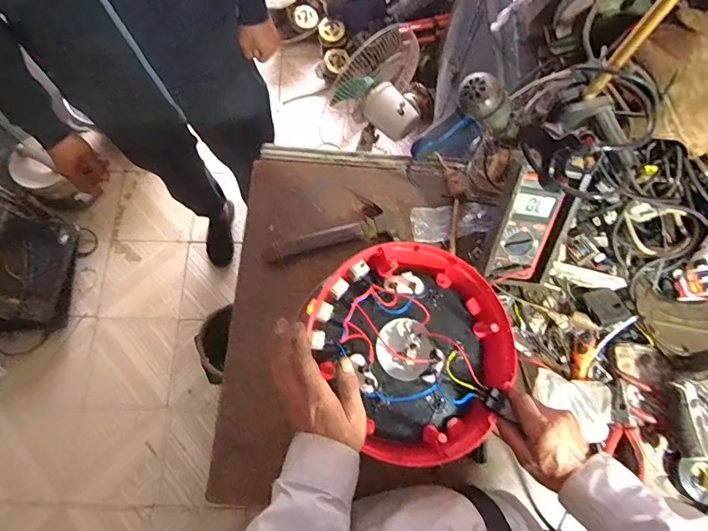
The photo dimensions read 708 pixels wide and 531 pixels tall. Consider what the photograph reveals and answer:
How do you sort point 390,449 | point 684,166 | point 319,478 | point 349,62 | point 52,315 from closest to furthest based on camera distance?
point 319,478
point 390,449
point 684,166
point 52,315
point 349,62

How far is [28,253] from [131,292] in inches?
14.04

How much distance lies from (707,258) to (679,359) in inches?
6.65

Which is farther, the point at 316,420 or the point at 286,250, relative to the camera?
the point at 286,250

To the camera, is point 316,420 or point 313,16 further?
point 313,16

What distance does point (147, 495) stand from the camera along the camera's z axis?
1.30 m

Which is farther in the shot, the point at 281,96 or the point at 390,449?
the point at 281,96

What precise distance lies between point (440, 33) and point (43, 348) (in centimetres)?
182.1

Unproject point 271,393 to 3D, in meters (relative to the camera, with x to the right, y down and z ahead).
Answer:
(-0.138, 0.213, 0.708)

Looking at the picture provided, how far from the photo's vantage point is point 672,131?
0.71 m

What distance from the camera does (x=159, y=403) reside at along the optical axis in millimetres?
1380

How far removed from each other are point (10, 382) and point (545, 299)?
1583 mm

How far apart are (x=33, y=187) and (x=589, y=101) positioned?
5.350ft

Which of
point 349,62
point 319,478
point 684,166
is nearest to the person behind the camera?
point 319,478

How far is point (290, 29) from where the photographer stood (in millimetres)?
1839

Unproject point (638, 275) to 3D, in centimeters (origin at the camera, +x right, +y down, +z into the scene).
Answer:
(48.1, 1.6, 76.2)

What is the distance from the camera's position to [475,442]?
531 mm

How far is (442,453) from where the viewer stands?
1.734 feet

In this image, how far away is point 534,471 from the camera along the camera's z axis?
518 millimetres

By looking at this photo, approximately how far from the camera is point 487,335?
1.914 ft

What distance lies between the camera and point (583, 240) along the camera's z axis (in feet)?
2.54

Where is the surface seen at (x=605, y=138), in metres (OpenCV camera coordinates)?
(0.346, -0.175, 0.618)

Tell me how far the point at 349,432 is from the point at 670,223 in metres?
0.66
